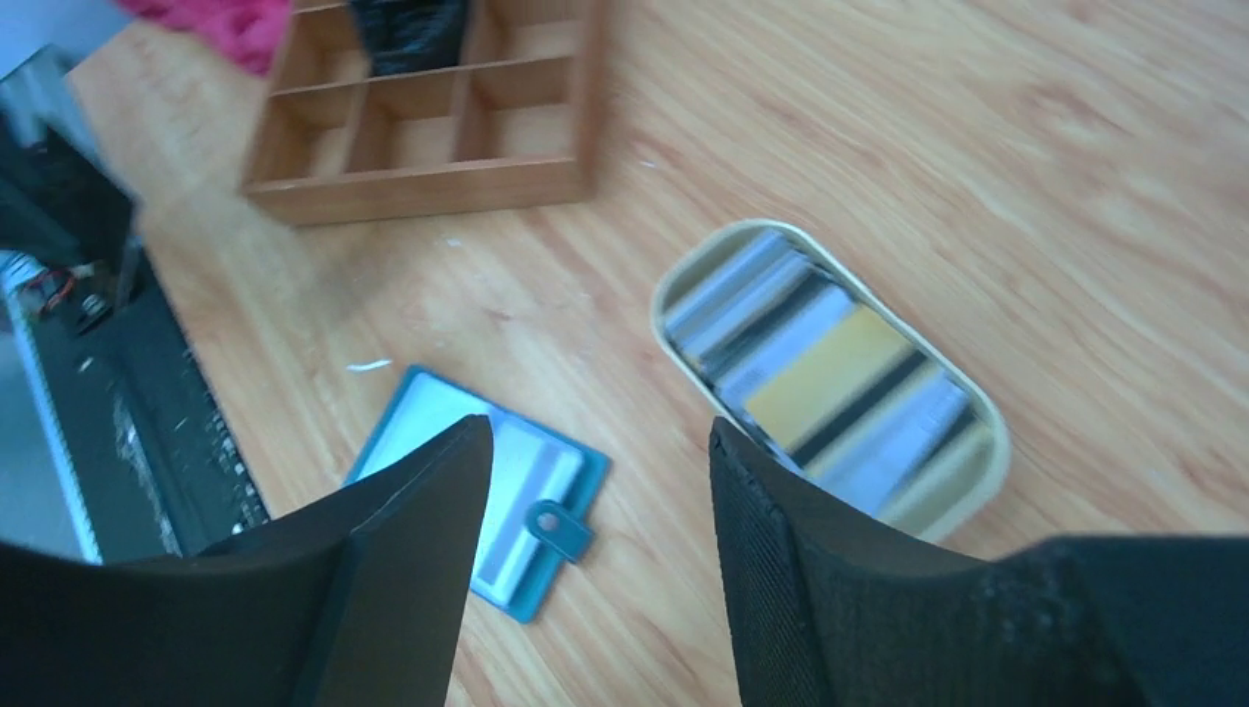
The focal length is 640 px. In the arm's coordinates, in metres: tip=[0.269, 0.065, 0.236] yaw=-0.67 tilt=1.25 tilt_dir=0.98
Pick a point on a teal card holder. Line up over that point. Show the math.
Teal card holder: at (544, 516)
Where the gripper would land: (693, 531)
Offset right in the picture ≈ -0.079 m
Offset up in the picture ≈ 0.006 m
Picture right, in the arm's axes = (cos(yaw), sin(yaw)) = (cos(-0.67), sin(-0.67)) = (0.784, -0.621)
Picture up, in the arm's axes = (-sin(yaw), cos(yaw)) = (0.621, 0.784)
Move = offset right * picture right + offset up * picture up = -0.079 * (0.784, -0.621) + 0.006 * (0.621, 0.784) = (-0.058, 0.054) m
Goal = tip + move = (0.269, 0.065) + (-0.058, 0.054) = (0.211, 0.119) m
Distance to move = sqrt((-0.058)^2 + 0.054^2) = 0.079 m
Already lined up (within 0.02 m)? 0.079 >= 0.02, so no
